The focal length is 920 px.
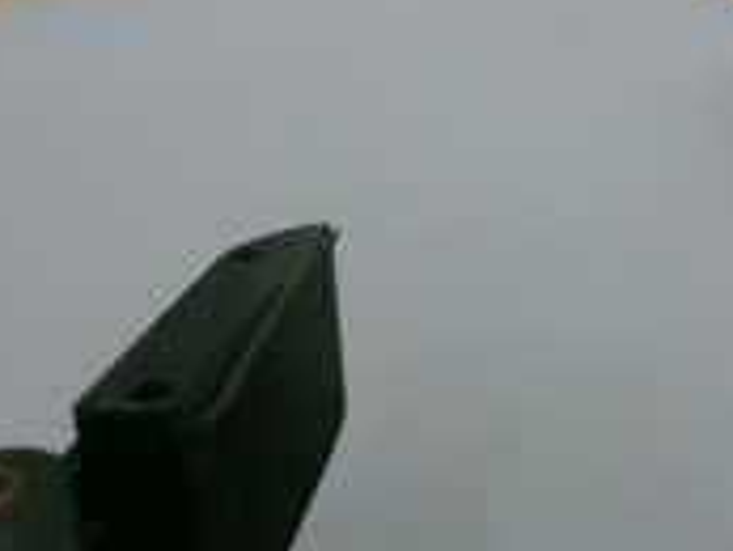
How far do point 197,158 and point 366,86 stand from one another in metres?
0.05

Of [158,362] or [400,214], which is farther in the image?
[400,214]

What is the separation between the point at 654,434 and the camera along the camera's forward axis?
0.576 ft

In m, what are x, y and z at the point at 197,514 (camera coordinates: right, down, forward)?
(-0.012, 0.017, 0.071)

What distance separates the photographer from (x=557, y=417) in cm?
18.3

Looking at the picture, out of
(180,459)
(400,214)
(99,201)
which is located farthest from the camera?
(99,201)

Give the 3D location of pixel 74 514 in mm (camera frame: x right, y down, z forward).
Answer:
(-19, 16, 68)

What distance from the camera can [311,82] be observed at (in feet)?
0.92

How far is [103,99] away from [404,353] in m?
0.14

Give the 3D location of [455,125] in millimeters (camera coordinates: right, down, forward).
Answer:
(25, -42, 257)

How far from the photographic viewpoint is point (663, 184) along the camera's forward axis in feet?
0.74

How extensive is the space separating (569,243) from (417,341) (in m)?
0.04

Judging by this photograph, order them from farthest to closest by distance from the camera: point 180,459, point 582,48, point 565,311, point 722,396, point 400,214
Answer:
point 582,48 → point 400,214 → point 565,311 → point 722,396 → point 180,459

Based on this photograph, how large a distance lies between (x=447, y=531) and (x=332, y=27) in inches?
7.35

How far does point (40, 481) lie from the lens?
7.1cm

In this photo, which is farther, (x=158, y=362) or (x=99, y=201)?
(x=99, y=201)

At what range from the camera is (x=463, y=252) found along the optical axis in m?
0.22

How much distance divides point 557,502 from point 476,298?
0.181 feet

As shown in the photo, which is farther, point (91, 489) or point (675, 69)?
point (675, 69)

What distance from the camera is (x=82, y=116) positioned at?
285 millimetres

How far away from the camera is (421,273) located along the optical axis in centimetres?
21.7

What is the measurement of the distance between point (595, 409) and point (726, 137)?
9.8 centimetres

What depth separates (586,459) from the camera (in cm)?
17.5
